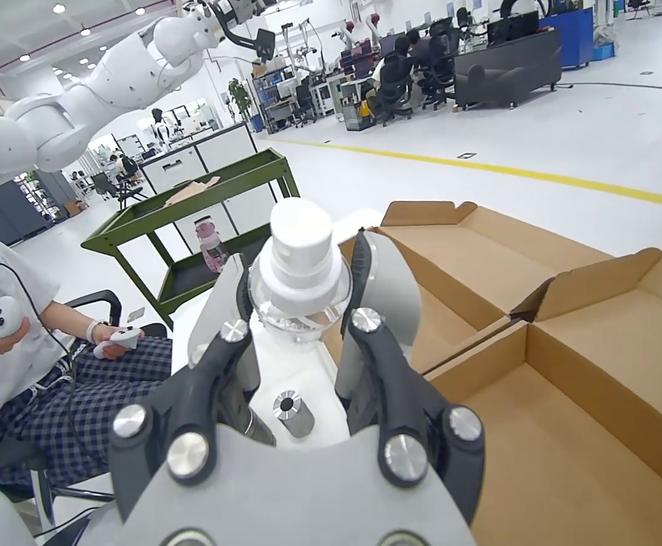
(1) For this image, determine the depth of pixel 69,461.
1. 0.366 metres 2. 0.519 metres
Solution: 2
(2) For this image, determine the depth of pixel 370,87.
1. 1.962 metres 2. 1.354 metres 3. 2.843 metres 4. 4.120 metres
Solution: 4
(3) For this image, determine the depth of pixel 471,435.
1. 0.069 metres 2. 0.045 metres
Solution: 1
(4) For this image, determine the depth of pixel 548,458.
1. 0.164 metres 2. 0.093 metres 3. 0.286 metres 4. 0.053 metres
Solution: 3
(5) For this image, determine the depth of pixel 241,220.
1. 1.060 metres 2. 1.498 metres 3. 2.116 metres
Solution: 3
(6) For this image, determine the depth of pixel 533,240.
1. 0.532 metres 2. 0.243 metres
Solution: 1
